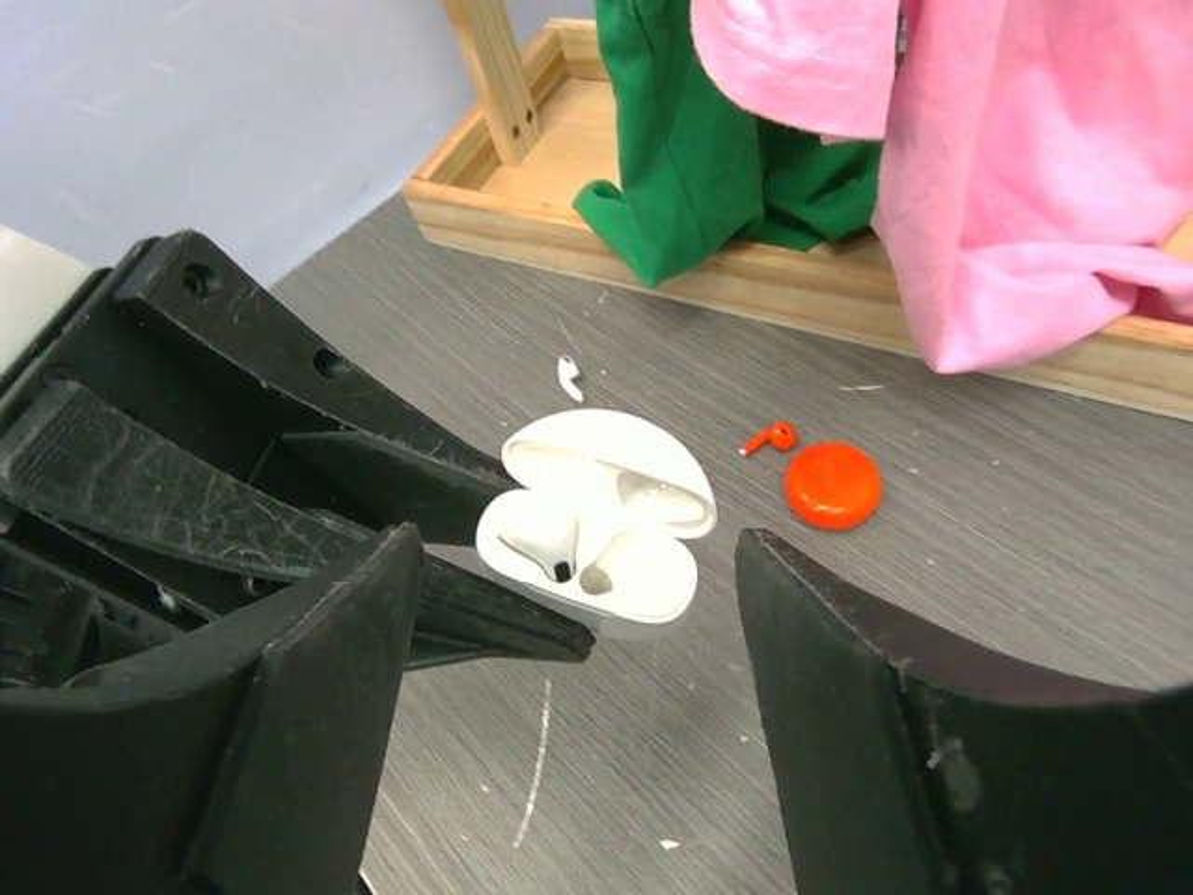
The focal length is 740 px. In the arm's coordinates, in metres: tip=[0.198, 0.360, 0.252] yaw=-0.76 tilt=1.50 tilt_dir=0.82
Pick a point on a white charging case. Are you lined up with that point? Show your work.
White charging case: pixel (606, 467)
Where the gripper would land if lowered vertically: (580, 552)
Gap right in the picture ≈ 0.007 m
Gap up in the picture ≈ 0.014 m
Picture right, in the arm's axes = (cos(yaw), sin(yaw)) = (cos(-0.76), sin(-0.76)) = (0.725, -0.689)
Picture up, in the arm's axes = (-sin(yaw), cos(yaw)) = (0.689, 0.725)
Move = gap right · picture right + gap up · picture up = 0.007 · (0.725, -0.689) + 0.014 · (0.689, 0.725) = (0.015, 0.005) m
New position = tip + move = (0.198, 0.360) + (0.015, 0.005) = (0.213, 0.365) m
Length of the move = √(0.015² + 0.005²) = 0.016 m
Lined up (within 0.02 m)? 0.016 < 0.02, so yes
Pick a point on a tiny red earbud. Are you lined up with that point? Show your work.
Tiny red earbud: pixel (780, 437)
Where the gripper would land if lowered vertically: (580, 552)
Gap right in the picture ≈ 0.067 m
Gap up in the picture ≈ 0.177 m
Picture right, in the arm's axes = (cos(yaw), sin(yaw)) = (cos(-0.76), sin(-0.76)) = (0.725, -0.689)
Picture up, in the arm's axes = (-sin(yaw), cos(yaw)) = (0.689, 0.725)
Move = gap right · picture right + gap up · picture up = 0.067 · (0.725, -0.689) + 0.177 · (0.689, 0.725) = (0.171, 0.082) m
New position = tip + move = (0.198, 0.360) + (0.171, 0.082) = (0.369, 0.442) m
Length of the move = √(0.171² + 0.082²) = 0.190 m
Lined up (within 0.02 m)? 0.190 ≥ 0.02, so no
